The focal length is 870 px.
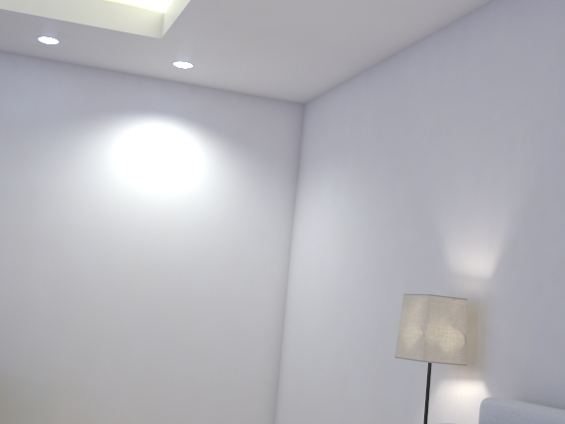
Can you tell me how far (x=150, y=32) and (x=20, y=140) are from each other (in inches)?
45.8

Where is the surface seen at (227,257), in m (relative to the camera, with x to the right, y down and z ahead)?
(-0.36, 0.30, 5.70)

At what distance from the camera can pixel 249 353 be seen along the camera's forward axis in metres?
5.70

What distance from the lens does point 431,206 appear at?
13.7 feet

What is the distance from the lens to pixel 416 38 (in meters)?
4.49

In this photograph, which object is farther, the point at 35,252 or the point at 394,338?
the point at 35,252

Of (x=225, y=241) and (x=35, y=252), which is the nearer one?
(x=35, y=252)

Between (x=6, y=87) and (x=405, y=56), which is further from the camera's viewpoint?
(x=6, y=87)

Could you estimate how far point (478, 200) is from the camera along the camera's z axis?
3.79 meters

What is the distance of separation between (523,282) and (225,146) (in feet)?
9.09

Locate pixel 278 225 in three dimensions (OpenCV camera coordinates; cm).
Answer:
(-3, 9, 585)

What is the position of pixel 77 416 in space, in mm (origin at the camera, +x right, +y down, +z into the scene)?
(-1263, 1262, 5280)

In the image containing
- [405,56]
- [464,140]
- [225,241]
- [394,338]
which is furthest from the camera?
[225,241]

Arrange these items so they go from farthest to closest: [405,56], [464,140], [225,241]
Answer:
[225,241]
[405,56]
[464,140]

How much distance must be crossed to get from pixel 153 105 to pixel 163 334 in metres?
1.48

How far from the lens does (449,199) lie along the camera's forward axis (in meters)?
4.02

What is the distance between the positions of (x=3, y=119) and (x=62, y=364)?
156 cm

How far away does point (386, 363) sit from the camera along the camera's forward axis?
4.38m

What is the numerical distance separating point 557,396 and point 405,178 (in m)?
1.58

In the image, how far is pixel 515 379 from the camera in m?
3.39

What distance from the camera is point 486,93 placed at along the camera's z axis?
3.85m

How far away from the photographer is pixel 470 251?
3.80 meters

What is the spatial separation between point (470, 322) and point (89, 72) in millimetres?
3008
